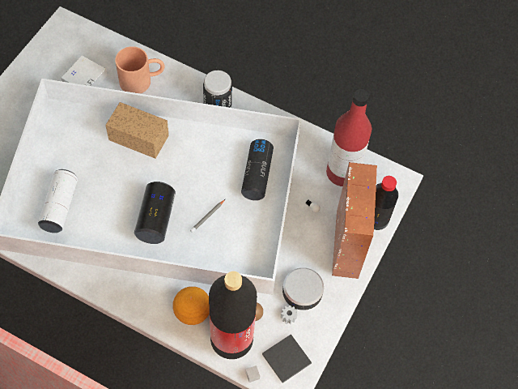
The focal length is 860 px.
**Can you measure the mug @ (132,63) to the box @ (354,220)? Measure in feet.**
The distance from the mug @ (132,63) to the box @ (354,220) is 2.4 ft.

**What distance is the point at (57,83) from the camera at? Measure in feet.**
Measured from the camera, the point at (57,83) is 6.4 ft away.

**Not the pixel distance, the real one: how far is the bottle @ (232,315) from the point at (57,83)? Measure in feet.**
Going straight from the bottle @ (232,315) to the point at (57,83) covers 2.5 ft.

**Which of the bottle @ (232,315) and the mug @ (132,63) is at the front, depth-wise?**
When the bottle @ (232,315) and the mug @ (132,63) are compared by distance to the camera, the closer is the bottle.

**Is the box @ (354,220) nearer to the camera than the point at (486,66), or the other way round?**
Of the point at (486,66) and the box @ (354,220), nearest the camera position is the box @ (354,220).

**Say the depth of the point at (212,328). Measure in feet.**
The point at (212,328) sits 5.4 ft from the camera.

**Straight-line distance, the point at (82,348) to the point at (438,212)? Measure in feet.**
Taking depth into account, the point at (82,348) and the point at (438,212) are 3.8 ft apart.

